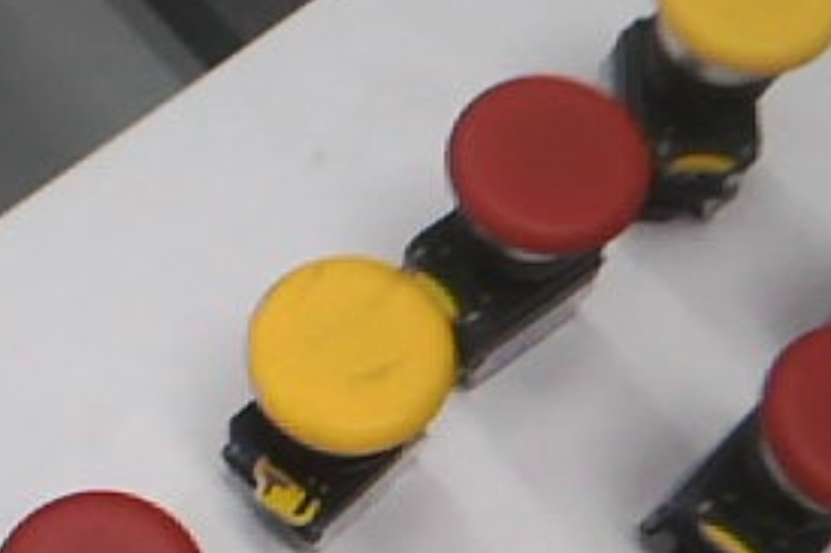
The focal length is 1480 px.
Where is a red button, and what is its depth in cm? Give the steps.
Location: (548, 164)
Edges: (448, 164), (648, 164)
Size in pixels = 648 − 448 = 200 px
Real size ≈ 3.7 cm
Distance from the camera = focal length × real size ÷ size in pixels = 1480 × 3.7 ÷ 200 = 27.4 cm
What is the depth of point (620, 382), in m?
0.35
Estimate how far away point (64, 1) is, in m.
1.22
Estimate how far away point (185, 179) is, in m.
0.36
